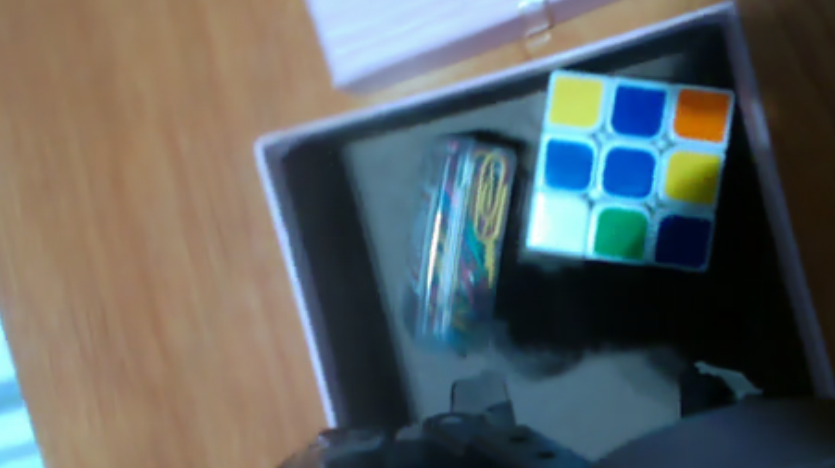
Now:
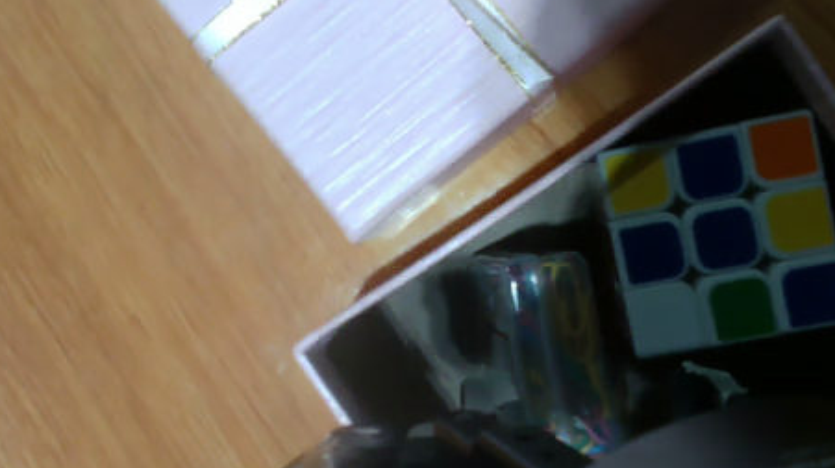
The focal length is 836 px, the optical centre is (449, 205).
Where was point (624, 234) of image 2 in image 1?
[551, 143]
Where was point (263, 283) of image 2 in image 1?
[254, 104]
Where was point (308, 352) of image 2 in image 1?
[265, 149]
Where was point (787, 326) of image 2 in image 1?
[652, 259]
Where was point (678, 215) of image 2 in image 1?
[598, 142]
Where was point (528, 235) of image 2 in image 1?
[485, 137]
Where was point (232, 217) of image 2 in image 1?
[246, 39]
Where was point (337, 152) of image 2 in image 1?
[347, 5]
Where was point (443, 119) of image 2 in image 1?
[443, 7]
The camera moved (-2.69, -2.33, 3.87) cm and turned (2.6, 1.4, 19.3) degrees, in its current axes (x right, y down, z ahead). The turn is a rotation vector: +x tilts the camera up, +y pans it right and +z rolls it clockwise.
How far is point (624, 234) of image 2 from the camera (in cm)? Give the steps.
Same point in image 1: (551, 143)
Lens distortion: small
Without the rotation = (551, 143) rotated by (-2.6, -1.4, -19.3) degrees = (511, 154)
Disparity in x = 511 - 624 = -113 px
Pixels from centre = 511 - 449 = 62 px
Depth = (focal length · move right - pixels from centre · move ahead) / disparity = (836 · (-2.69) - 62 · 3.87) / (-113) = (-2248.84 - 239.94) / (-113) = -2488.78 / (-113) = 22.0 cm
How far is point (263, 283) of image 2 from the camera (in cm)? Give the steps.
Same point in image 1: (254, 104)
Lens distortion: small
Without the rotation = (254, 104) rotated by (-2.6, -1.4, -19.3) degrees = (217, 215)
Disparity in y = 215 - 283 = -68 px
Pixels from centre = 215 - 205 = 10 px
Depth = (focal length · move down - pixels from centre · move ahead) / disparity = (836 · (-2.33) - 10 · 3.87) / (-68) = (-1947.88 - 38.7) / (-68) = -1986.58 / (-68) = 29.2 cm
